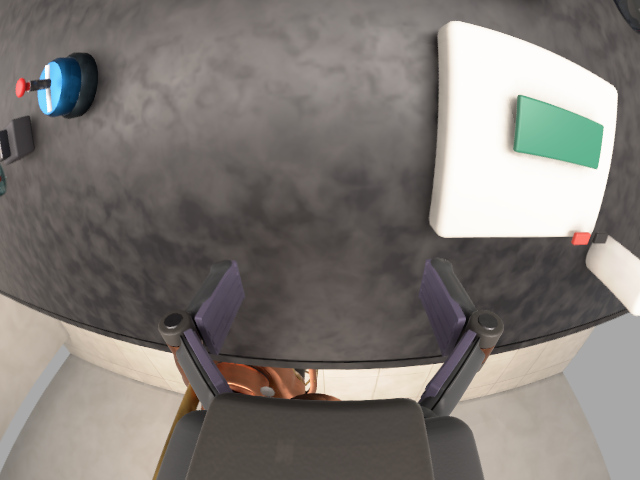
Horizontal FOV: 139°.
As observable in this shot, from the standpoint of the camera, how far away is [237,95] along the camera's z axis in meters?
0.251

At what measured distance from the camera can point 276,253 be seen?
34.5 cm

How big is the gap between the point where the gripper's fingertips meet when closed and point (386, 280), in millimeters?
241

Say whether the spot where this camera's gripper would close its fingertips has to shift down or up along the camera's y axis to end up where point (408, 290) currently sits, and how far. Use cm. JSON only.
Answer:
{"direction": "down", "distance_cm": 5.3}

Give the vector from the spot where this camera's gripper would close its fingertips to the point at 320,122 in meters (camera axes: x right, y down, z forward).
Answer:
(-0.005, -0.147, 0.129)

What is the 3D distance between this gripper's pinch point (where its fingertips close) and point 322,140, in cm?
18.9

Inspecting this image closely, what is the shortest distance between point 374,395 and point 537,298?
217.2cm

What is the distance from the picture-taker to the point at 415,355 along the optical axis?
17.22 inches

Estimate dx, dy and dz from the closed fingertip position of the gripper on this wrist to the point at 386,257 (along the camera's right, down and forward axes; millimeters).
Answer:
(82, 3, 204)

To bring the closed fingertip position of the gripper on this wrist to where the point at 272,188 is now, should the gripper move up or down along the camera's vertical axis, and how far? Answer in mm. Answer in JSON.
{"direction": "up", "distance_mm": 81}

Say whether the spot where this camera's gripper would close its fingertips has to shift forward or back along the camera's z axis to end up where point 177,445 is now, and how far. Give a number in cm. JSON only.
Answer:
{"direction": "back", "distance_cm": 9.6}

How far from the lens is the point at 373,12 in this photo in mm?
200

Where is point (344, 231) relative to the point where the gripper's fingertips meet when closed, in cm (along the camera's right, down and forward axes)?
(2.5, -3.1, 19.0)

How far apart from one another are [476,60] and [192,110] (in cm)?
31.1

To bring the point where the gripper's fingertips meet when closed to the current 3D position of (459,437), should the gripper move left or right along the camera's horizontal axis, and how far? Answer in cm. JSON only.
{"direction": "right", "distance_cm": 2.4}

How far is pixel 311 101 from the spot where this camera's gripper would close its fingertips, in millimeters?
206

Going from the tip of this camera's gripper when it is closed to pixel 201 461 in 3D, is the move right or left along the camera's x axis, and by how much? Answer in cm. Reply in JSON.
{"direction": "left", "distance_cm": 2.1}

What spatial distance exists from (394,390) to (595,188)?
2.337 meters

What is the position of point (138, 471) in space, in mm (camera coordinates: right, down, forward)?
(-1816, 2316, 1434)

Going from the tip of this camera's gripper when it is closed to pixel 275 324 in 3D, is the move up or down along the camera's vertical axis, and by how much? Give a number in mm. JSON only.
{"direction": "down", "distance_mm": 118}
